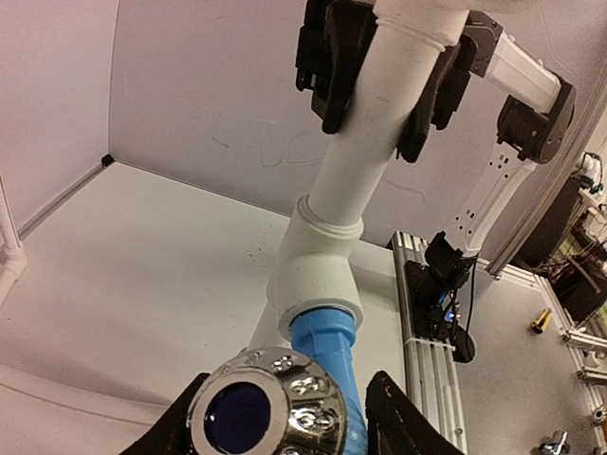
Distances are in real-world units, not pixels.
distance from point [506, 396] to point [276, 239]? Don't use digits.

Fifty-five centimetres.

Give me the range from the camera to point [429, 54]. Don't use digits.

Ten centimetres.

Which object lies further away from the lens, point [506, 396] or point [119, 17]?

Point [119, 17].

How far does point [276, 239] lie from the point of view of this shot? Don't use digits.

Sixty-five centimetres.

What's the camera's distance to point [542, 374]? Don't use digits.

Forty-nine centimetres.

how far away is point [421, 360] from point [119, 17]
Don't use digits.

Ninety centimetres.

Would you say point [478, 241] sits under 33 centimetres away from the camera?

No.

